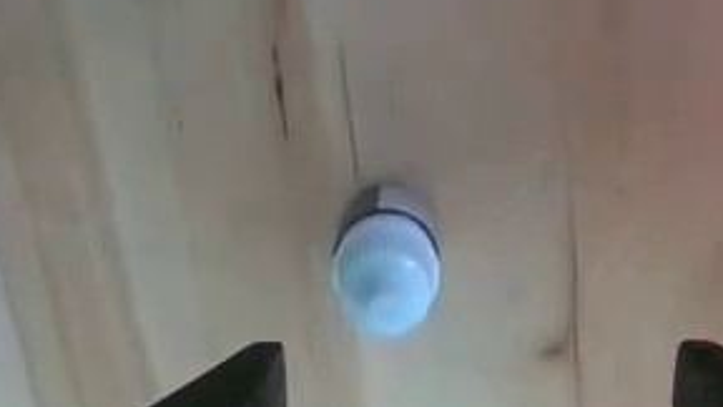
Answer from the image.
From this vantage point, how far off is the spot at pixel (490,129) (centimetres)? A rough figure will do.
16 centimetres
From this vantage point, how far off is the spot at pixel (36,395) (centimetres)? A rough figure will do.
17 centimetres
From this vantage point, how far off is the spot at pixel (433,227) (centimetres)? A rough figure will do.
16 centimetres
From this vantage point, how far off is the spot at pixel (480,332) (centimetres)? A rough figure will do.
17 centimetres
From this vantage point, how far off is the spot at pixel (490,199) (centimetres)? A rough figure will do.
16 centimetres
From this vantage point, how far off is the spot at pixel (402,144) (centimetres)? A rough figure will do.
16 centimetres
